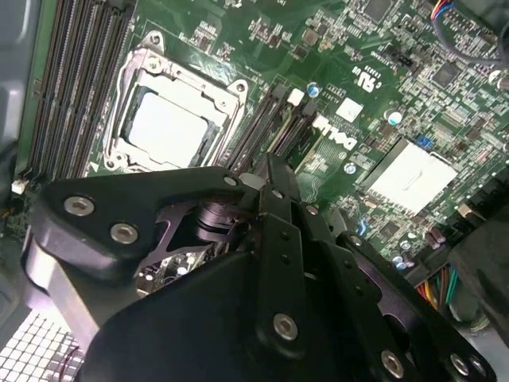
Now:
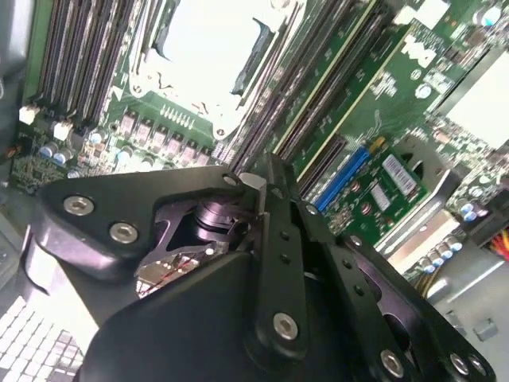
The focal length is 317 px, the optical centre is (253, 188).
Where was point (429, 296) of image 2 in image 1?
hidden
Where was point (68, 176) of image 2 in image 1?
hidden
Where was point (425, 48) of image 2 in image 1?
[348, 136]
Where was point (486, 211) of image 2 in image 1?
[413, 263]
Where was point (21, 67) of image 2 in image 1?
[13, 147]
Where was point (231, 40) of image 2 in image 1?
[184, 132]
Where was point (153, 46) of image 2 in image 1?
[121, 133]
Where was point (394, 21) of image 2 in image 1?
[313, 124]
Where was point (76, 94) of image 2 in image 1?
[60, 167]
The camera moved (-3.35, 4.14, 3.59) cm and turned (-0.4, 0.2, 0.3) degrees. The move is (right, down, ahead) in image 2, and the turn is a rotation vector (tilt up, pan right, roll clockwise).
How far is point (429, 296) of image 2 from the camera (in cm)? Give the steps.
Same point in image 1: hidden, so can't triangulate
Depth ≈ 25.7 cm
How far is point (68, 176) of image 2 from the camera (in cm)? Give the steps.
Same point in image 1: hidden, so can't triangulate
Depth ≈ 22.2 cm
